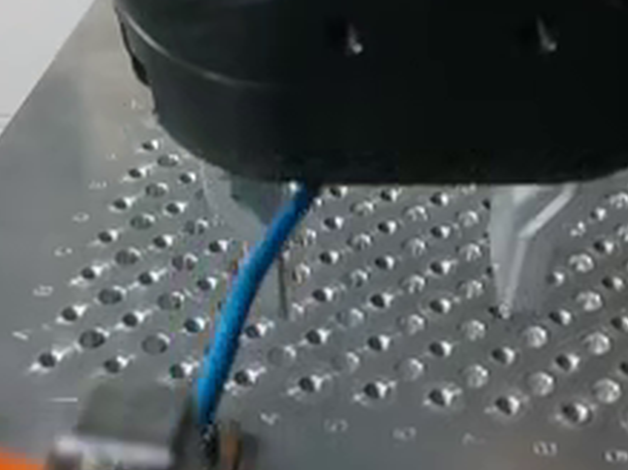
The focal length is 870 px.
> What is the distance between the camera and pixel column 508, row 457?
~0.248 m
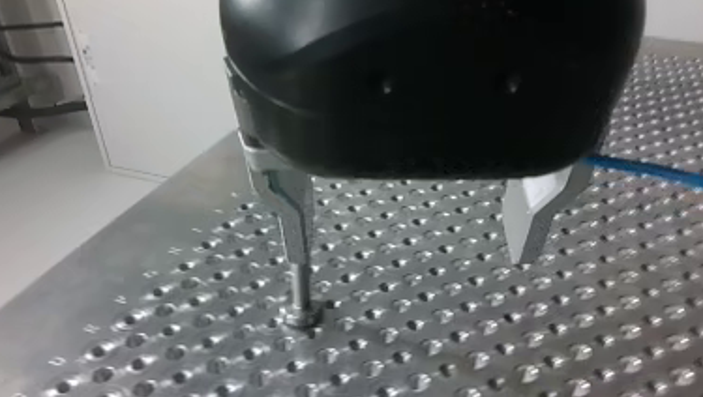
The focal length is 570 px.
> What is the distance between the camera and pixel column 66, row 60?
~1.858 m
